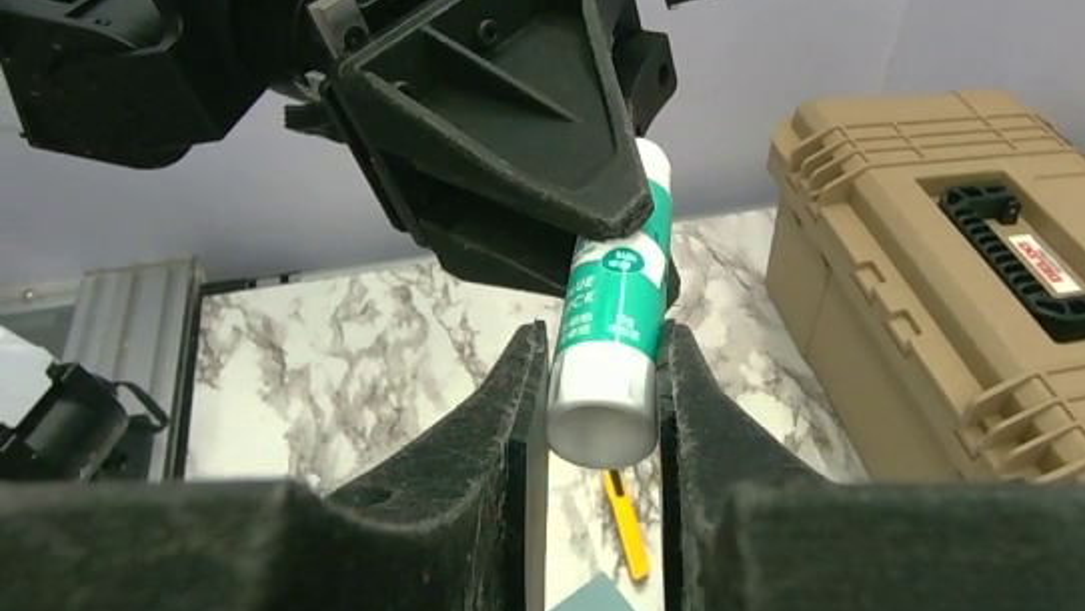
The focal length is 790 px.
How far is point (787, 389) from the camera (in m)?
0.695
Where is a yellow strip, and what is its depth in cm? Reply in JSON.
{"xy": [625, 513], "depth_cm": 57.8}
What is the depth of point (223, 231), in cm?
75.6
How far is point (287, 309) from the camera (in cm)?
72.2
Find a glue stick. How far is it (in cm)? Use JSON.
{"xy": [603, 405], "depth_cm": 12.6}
